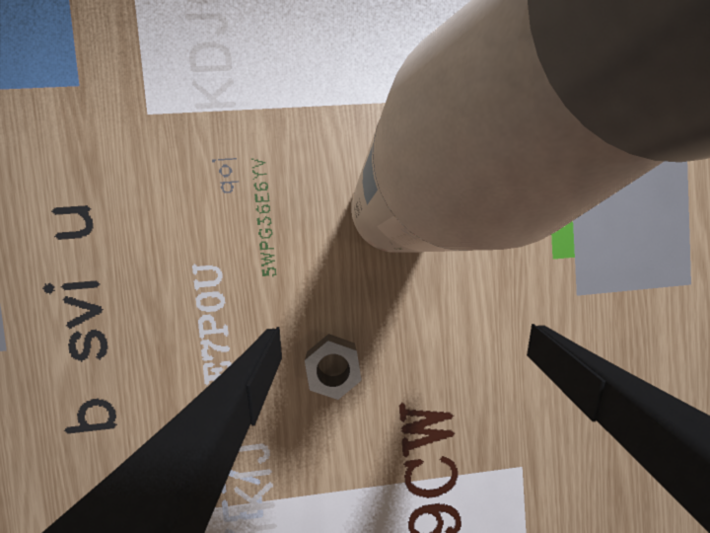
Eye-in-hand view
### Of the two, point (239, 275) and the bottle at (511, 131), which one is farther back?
point (239, 275)

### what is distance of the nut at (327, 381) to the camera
6.1 inches

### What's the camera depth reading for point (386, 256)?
6.4 inches

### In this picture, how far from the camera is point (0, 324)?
5.9 inches

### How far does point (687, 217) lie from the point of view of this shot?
6.9 inches

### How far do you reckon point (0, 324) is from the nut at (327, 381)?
6.4 inches

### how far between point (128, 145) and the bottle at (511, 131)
7.1 inches

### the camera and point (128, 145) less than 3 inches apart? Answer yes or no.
no

